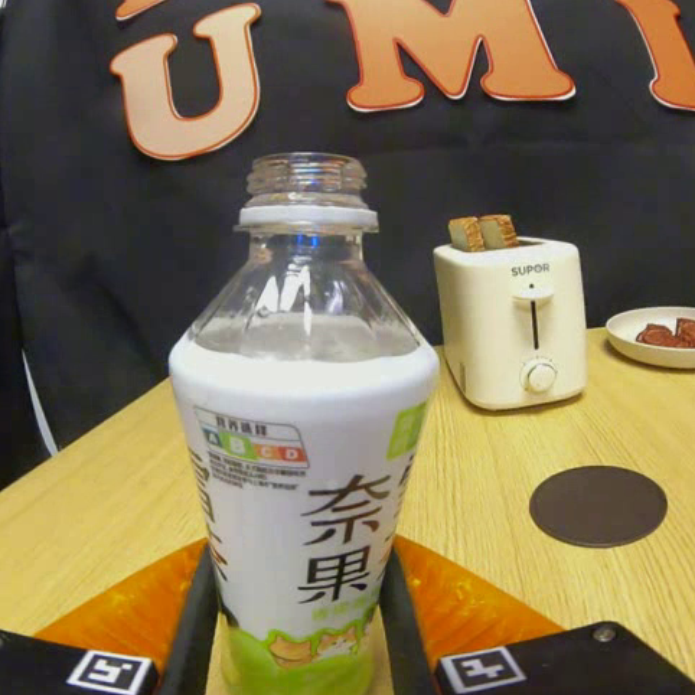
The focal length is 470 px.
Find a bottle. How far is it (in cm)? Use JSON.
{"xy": [304, 359], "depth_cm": 8.1}
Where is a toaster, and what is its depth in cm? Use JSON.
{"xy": [515, 333], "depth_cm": 34.9}
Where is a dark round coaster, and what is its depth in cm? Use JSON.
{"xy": [599, 503], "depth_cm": 22.6}
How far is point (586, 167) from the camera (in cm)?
50.2
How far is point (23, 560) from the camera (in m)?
0.261
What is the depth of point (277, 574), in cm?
9.5
